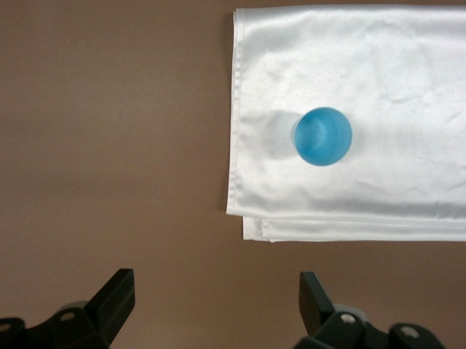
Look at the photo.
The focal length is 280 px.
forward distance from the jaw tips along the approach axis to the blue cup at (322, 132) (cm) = 28
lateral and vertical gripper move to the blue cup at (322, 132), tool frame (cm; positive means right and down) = [+14, -11]
